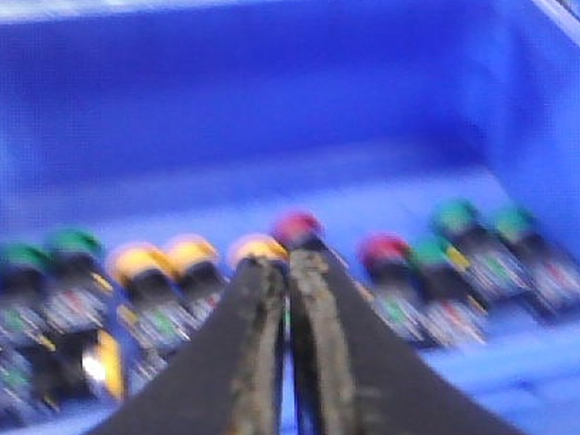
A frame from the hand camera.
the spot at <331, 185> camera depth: 580 millimetres.
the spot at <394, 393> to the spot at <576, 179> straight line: 444 millimetres.
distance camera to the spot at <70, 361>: 431 millimetres.
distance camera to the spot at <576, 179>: 476 millimetres.
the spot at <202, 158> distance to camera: 571 millimetres.
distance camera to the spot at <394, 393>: 74 millimetres.
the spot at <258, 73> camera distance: 524 millimetres.
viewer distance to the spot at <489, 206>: 565 millimetres.
